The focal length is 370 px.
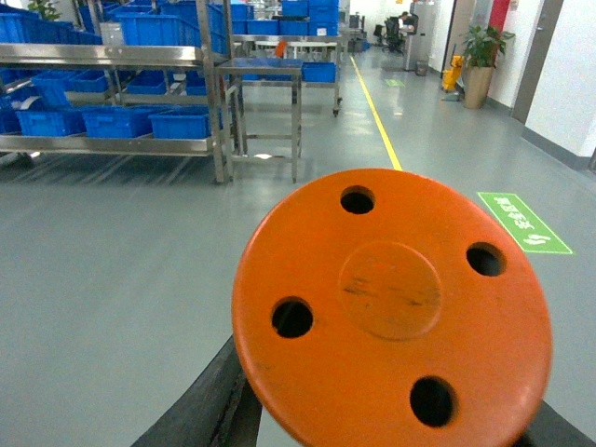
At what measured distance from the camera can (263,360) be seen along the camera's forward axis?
0.242 ft

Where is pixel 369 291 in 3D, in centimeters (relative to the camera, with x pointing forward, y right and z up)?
(8.0, 1.4, -1.3)

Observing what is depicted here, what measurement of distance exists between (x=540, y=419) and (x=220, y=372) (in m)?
0.065

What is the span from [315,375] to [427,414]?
0.025 m

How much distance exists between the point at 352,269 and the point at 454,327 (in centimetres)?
2.4

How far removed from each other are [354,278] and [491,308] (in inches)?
1.14

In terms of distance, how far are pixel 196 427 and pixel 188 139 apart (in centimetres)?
251.9

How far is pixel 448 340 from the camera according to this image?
2.98 inches

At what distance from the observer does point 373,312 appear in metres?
0.078

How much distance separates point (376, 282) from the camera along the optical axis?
0.081 meters

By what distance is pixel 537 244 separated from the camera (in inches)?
80.41

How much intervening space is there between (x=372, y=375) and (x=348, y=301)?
0.051 ft

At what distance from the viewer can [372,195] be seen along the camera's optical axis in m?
0.087

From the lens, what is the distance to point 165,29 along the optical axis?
6.785ft

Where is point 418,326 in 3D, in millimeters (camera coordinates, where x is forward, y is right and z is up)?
(77, 23, -19)

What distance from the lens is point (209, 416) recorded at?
0.071 m

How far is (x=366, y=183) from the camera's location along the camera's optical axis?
3.42 inches

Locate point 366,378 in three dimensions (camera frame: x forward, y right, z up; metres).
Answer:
(0.073, 0.012, -0.029)
